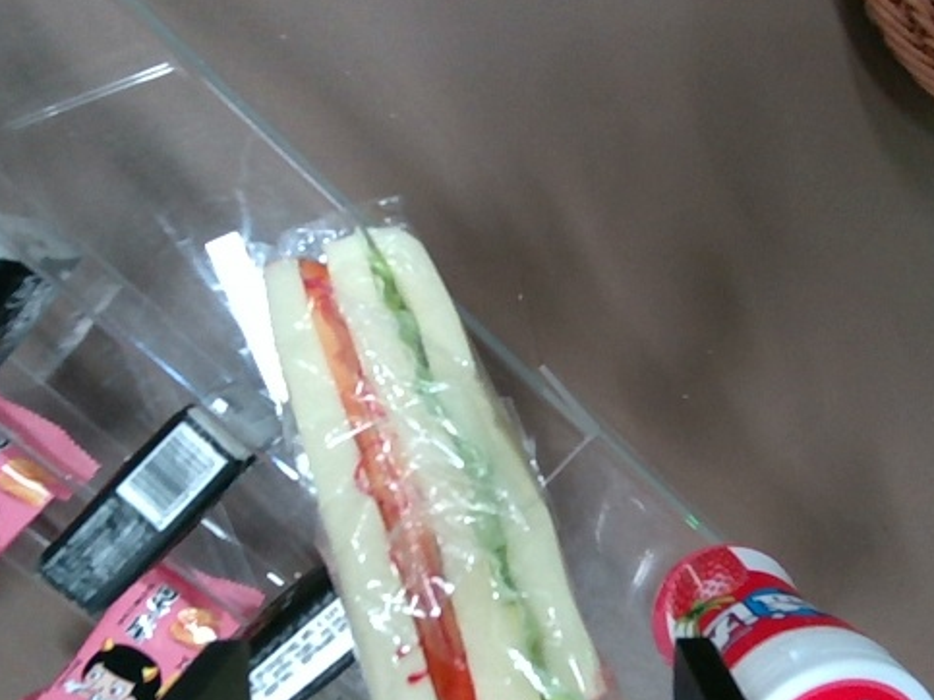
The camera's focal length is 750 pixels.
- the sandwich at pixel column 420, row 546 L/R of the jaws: left
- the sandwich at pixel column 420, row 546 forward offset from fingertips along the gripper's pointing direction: 0.008 meters
